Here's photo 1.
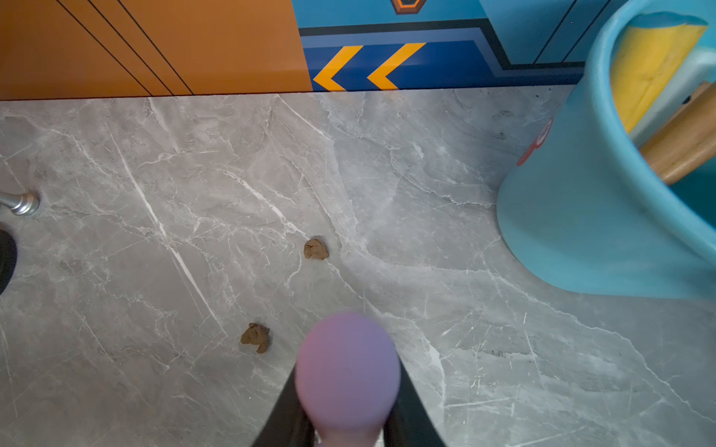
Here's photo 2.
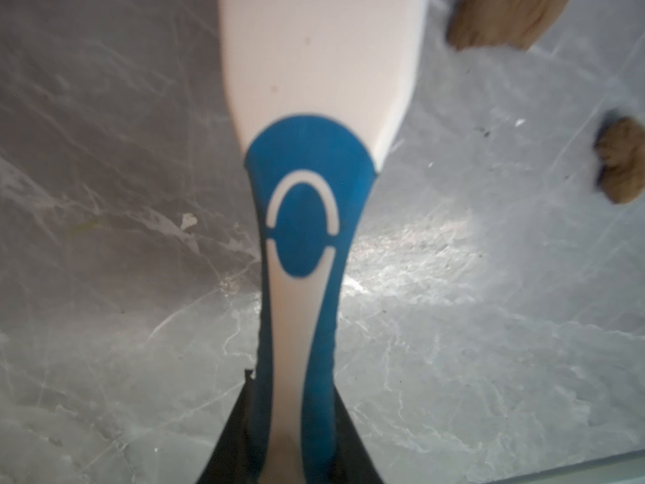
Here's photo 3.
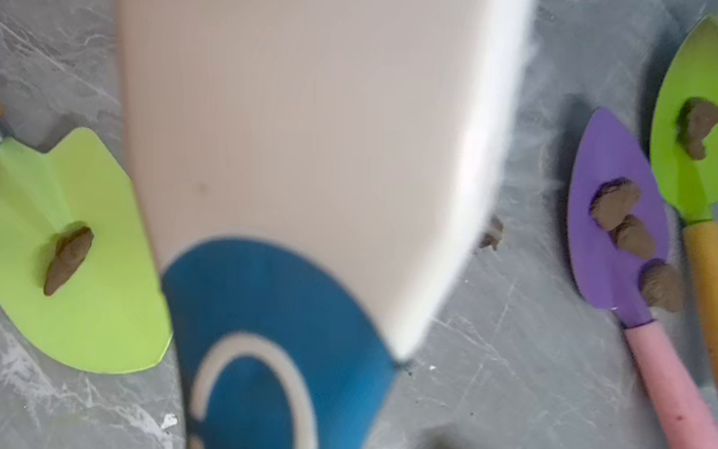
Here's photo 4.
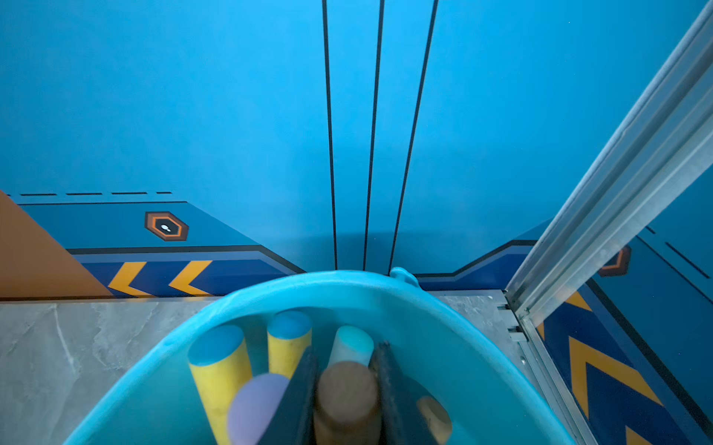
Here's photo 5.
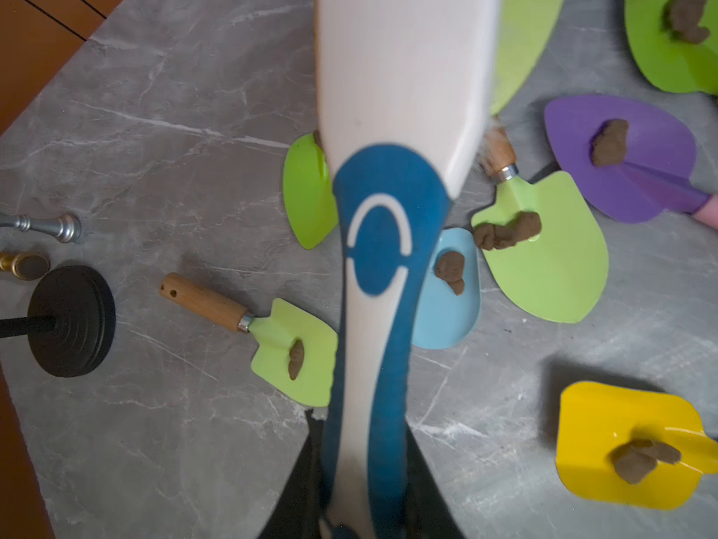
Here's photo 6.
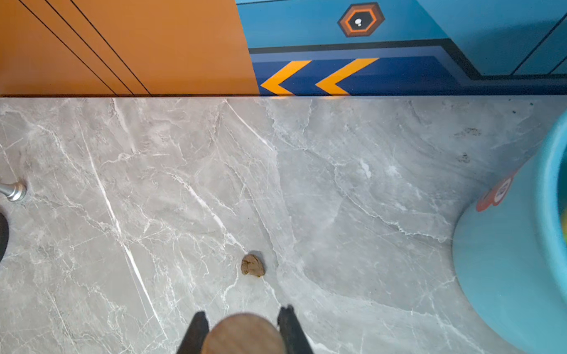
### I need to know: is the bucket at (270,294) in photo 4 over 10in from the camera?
No

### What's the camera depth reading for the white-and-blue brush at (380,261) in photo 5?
2.2in

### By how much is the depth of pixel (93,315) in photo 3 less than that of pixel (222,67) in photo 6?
7.2in

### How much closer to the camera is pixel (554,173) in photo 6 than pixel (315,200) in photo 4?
3.3in

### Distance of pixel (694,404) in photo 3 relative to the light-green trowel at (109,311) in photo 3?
12.1in

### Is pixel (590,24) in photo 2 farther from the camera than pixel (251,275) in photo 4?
No

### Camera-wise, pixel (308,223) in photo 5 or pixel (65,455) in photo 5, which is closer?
Pixel (308,223) in photo 5

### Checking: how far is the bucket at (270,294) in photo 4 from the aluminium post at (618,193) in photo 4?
12.3in

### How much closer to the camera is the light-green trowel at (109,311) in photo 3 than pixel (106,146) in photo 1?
6.3in

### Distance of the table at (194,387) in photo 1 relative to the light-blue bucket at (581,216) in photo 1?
15.2in

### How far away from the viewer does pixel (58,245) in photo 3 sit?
8.3in

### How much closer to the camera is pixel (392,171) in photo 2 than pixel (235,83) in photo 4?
2.9in

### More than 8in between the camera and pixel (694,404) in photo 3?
Yes

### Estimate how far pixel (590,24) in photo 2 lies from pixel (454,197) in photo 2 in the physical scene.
2.7in

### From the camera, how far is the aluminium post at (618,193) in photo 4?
9.0in

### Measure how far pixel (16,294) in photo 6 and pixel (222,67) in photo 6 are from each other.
17.0in

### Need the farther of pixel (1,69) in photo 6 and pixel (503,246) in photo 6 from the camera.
Pixel (1,69) in photo 6

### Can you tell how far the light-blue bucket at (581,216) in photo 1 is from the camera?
7.0in

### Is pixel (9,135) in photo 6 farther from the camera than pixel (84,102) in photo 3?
Yes

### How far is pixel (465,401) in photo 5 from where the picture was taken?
9.2in

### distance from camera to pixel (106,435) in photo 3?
8.5in

